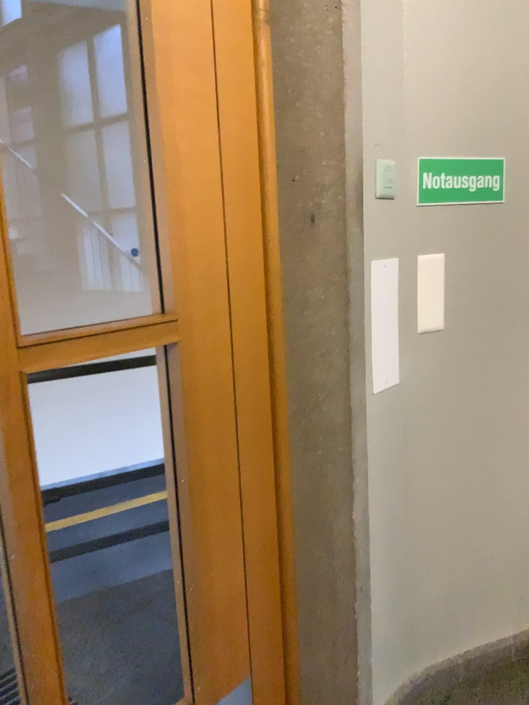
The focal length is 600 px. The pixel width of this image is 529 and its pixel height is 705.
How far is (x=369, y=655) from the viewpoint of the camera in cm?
156

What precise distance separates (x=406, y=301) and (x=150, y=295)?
716mm

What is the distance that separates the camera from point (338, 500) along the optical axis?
4.67 ft

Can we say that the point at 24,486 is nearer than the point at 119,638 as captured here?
Yes

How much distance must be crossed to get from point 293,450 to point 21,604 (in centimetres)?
68

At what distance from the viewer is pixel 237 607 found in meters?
1.43

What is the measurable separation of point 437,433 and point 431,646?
68 cm

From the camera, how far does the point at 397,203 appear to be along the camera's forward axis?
4.96 ft

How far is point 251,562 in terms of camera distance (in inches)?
58.1

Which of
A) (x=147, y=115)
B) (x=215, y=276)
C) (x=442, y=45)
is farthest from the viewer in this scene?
(x=442, y=45)

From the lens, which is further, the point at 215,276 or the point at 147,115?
the point at 215,276

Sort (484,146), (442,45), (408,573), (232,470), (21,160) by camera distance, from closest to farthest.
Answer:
(21,160) < (232,470) < (442,45) < (484,146) < (408,573)

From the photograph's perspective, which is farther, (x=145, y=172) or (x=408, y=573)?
(x=408, y=573)

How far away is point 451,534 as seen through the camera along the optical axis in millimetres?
1792

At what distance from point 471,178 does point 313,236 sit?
0.55m

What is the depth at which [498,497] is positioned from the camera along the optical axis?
185cm

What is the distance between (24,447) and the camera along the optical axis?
973 mm

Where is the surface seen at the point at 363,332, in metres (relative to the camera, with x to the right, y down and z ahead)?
(0.23, -0.05, 1.38)

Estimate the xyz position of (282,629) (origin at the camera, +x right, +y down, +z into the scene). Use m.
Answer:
(0.05, 0.71, 1.54)

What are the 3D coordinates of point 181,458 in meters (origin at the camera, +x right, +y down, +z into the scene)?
(-0.17, 0.22, 1.25)

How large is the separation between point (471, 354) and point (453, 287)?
0.68 feet

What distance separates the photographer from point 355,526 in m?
1.44

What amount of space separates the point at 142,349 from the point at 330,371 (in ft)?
1.49
